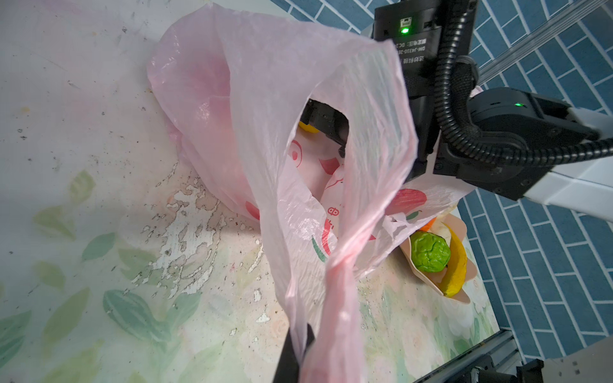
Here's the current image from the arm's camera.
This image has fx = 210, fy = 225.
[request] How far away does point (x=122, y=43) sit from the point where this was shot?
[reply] 0.261 metres.
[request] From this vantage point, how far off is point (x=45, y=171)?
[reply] Somewhere near 0.187 metres.
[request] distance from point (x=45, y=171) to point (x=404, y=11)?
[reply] About 0.304 metres.
